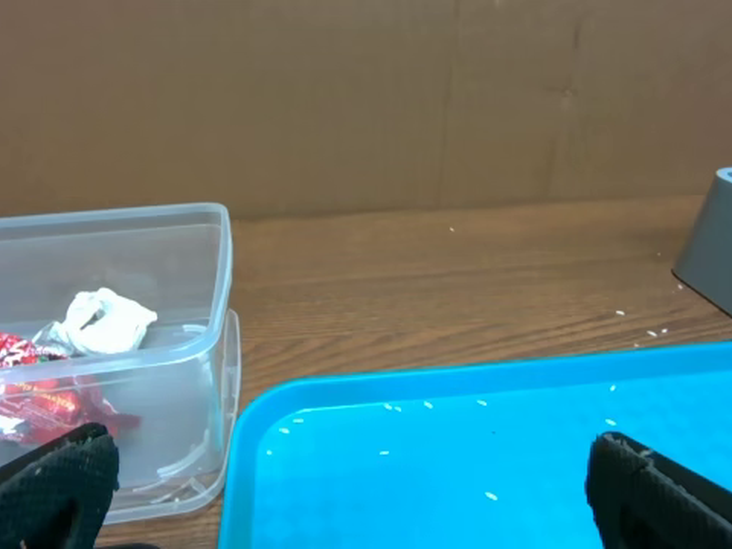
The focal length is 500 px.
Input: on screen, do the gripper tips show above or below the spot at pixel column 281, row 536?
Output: above
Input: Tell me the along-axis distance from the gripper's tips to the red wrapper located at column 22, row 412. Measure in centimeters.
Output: 11
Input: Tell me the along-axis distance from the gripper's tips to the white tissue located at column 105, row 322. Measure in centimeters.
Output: 24
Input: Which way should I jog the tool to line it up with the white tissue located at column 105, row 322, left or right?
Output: left
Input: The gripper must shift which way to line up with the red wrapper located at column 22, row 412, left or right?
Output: left
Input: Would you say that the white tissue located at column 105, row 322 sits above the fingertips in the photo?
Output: yes
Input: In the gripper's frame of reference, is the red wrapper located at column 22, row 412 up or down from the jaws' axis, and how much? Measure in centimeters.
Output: 9 down
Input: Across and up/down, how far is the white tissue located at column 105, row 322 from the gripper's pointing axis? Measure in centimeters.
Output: 18 left, 12 down
